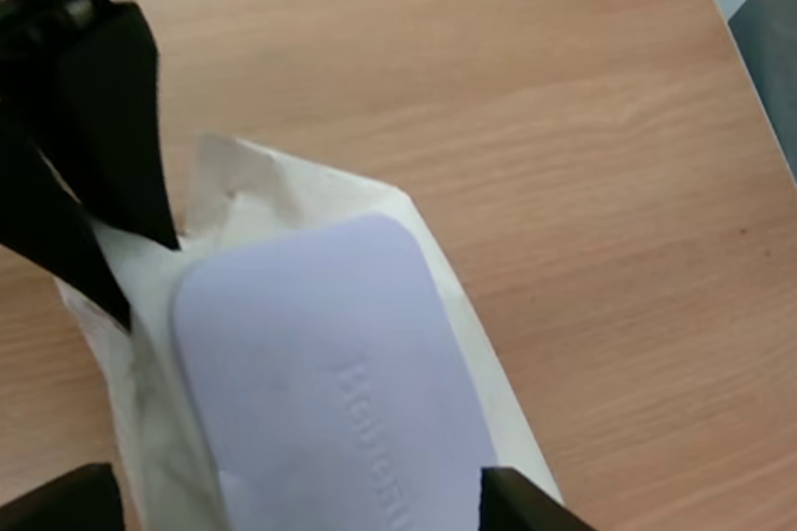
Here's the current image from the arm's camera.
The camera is 230 millimeters above the tabletop.
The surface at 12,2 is 121 millimeters above the tabletop.
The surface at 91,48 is 120 millimeters above the tabletop.
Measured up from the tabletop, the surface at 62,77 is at 118 millimeters.
